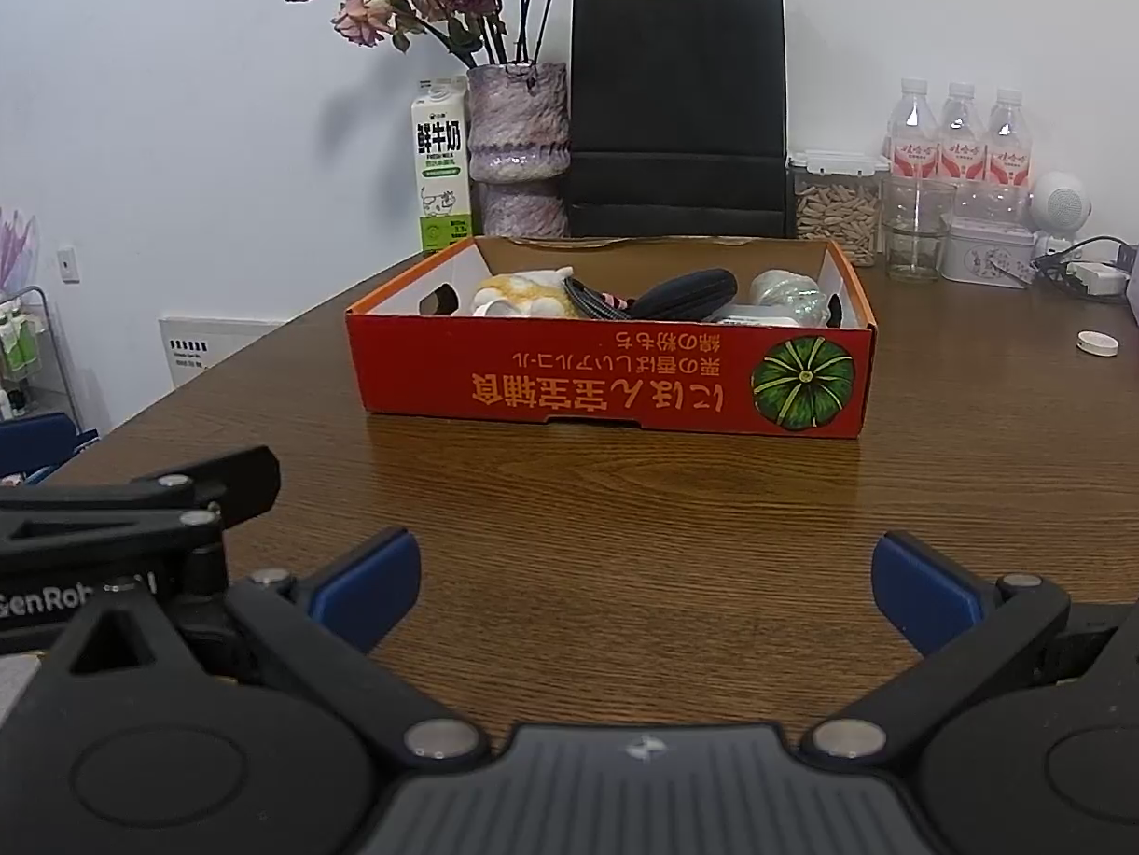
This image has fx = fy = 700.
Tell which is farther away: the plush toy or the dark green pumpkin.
I'd go with the plush toy.
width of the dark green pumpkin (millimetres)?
About 59 millimeters.
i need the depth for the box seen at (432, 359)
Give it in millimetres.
Maybe 420 millimeters.
